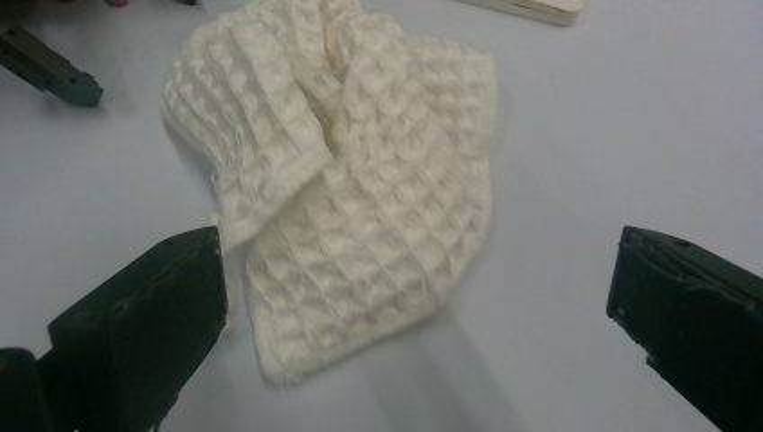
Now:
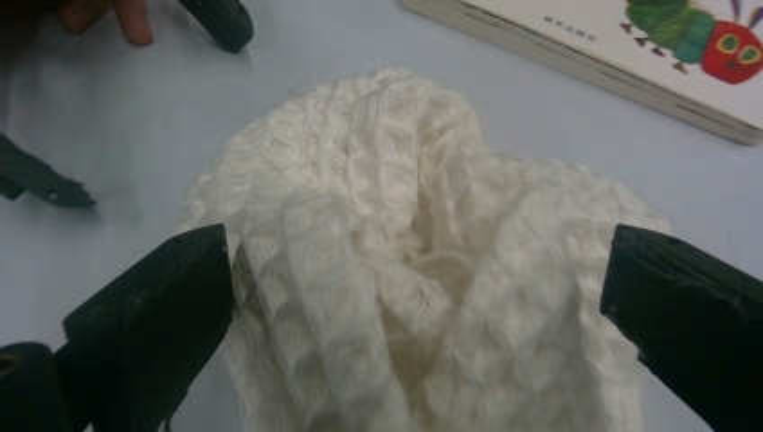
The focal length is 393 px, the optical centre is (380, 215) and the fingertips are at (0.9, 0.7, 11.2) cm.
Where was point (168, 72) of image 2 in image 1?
[143, 21]
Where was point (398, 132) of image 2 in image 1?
[306, 9]
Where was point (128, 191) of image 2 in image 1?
[123, 95]
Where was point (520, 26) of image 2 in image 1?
out of view
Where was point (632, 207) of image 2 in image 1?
[470, 51]
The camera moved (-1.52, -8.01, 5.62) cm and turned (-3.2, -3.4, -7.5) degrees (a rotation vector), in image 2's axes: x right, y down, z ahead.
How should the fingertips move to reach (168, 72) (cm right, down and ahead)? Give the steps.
Match in image 1: (143, 21)
Lens distortion: small
With the camera's turn undone = (143, 21) rotated by (3.2, 3.4, 7.5) degrees = (195, -28)
Shift in y = -28 − 72 = -100 px
Pixels from centre = -28 − 215 = -243 px
Depth = (focal length × move down − pixels from centre × move ahead) ÷ shift = (393 × (-8.01) − (-243) × 5.62) ÷ (-100) = (-3147.93 − (-1365.66)) ÷ (-100) = -1782.27 ÷ (-100) = 17.8 cm
Right of the camera = (x − centre x) × depth ÷ focal length = (168 − 380) × 17.8 ÷ 393 = -9.6 cm
Down from the camera = (y − centre y) × depth ÷ focal length = (72 − 215) × 17.8 ÷ 393 = -6.5 cm
From the fingertips = (right, down, depth) − fingertips = (-9.6, -6.5, 17.8) − (0.9, 0.7, 11.2) = (-10.5, -7.2, 6.6) cm
Between the fingers? no
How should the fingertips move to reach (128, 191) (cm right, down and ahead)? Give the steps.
Match in image 1: (123, 95)
Lens distortion: small
With the camera's turn undone = (123, 95) rotated by (3.2, 3.4, 7.5) degrees = (169, 44)
Shift in y = 44 − 191 = -147 px
Pixels from centre = 44 − 215 = -171 px
Depth = (focal length × move down − pixels from centre × move ahead) ÷ shift = (393 × (-8.01) − (-171) × 5.62) ÷ (-147) = (-3147.93 − (-961.02)) ÷ (-147) = -2186.91 ÷ (-147) = 14.9 cm
Right of the camera = (x − centre x) × depth ÷ focal length = (128 − 380) × 14.9 ÷ 393 = -9.6 cm
Down from the camera = (y − centre y) × depth ÷ focal length = (191 − 215) × 14.9 ÷ 393 = -0.9 cm
From the fingertips = (right, down, depth) − fingertips = (-9.6, -0.9, 14.9) − (0.9, 0.7, 11.2) = (-10.5, -1.6, 3.7) cm
Between the fingers? no
